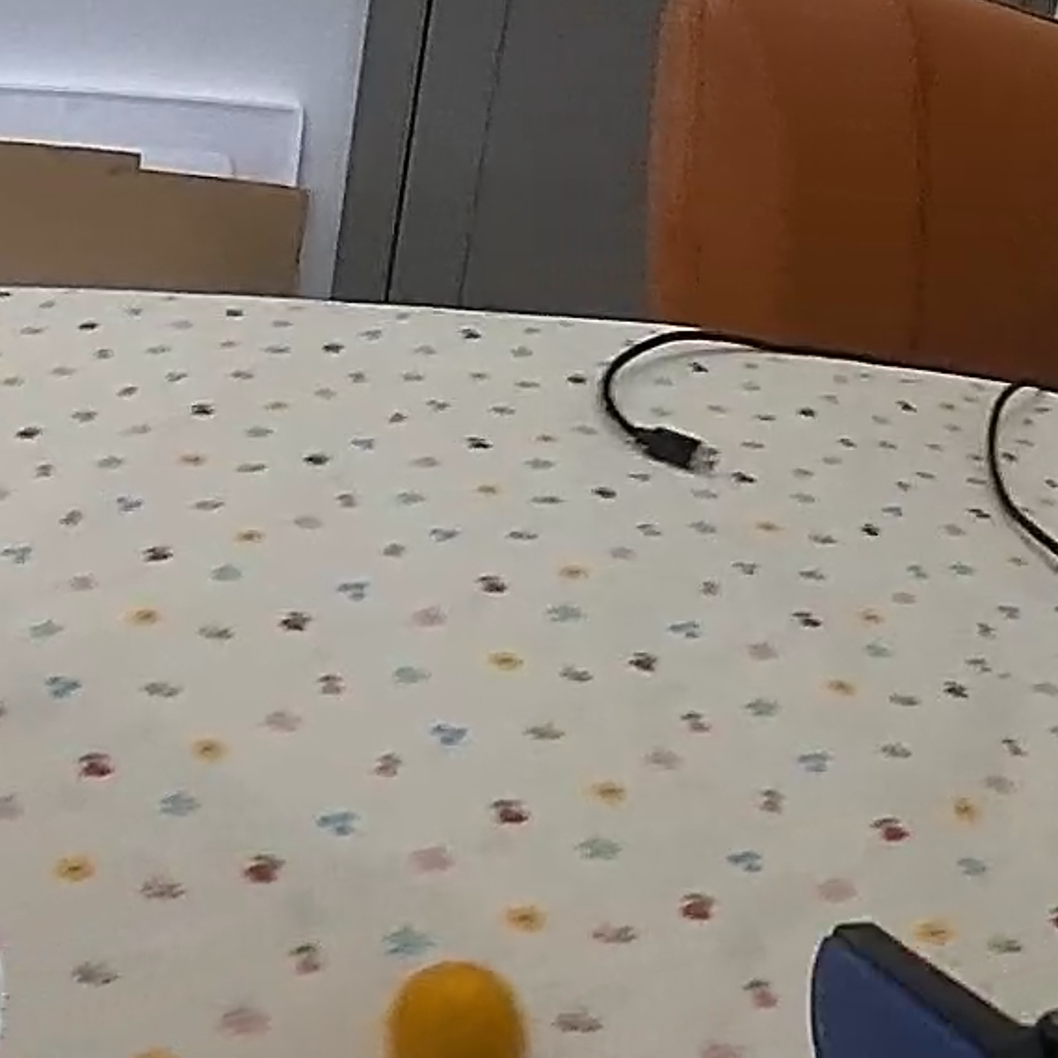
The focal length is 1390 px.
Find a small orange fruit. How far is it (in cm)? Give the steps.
Location: (454, 1036)
Opposite edges: (385, 1046), (527, 1046)
Span in the image = 527 - 385 = 142 px
Physical span ≈ 2.4 cm
Depth = focal length × physical span / span in the image = 1390 × 2.4 / 142 = 23.5 cm
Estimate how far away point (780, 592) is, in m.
0.388
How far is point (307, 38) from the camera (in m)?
1.583
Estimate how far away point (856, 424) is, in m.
0.504
